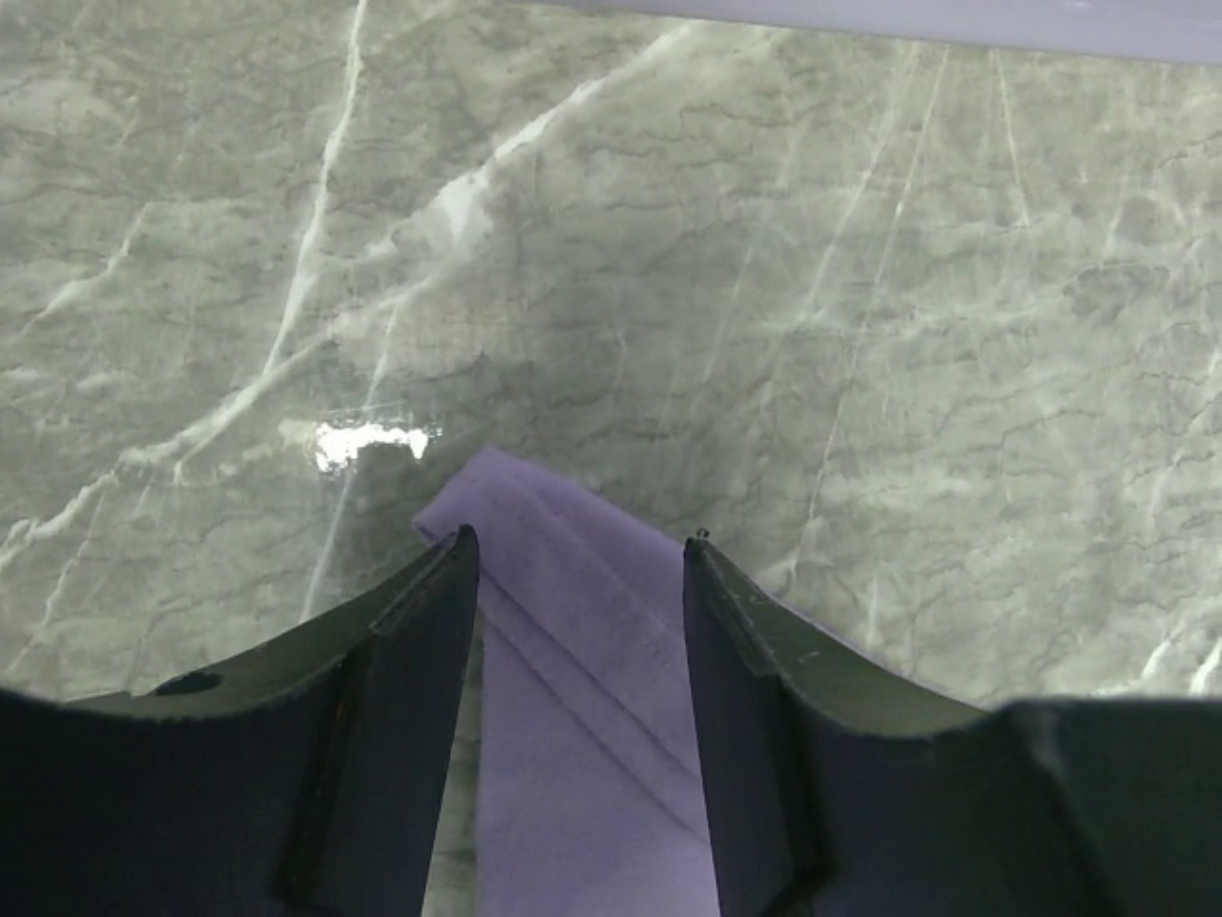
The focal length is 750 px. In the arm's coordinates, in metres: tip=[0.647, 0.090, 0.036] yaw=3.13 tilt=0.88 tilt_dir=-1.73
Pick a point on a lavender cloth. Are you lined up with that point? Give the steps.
Lavender cloth: pixel (592, 830)
Spot straight below the gripper: (571, 544)
Error right in the picture ≈ 0.006 m
Error up in the picture ≈ -0.065 m
Picture right, in the arm's axes = (cos(yaw), sin(yaw)) = (cos(3.13), sin(3.13)) = (-1.000, 0.012)
Picture up, in the arm's axes = (-sin(yaw), cos(yaw)) = (-0.012, -1.000)
Move = error right · picture right + error up · picture up = 0.006 · (-1.000, 0.012) + (-0.065) · (-0.012, -1.000) = (-0.005, 0.065) m
New position = tip + move = (0.647, 0.090) + (-0.005, 0.065) = (0.642, 0.155) m
Distance to move = √((-0.005)² + 0.065²) = 0.065 m
Lined up (within 0.02 m)? 0.065 ≥ 0.02, so no
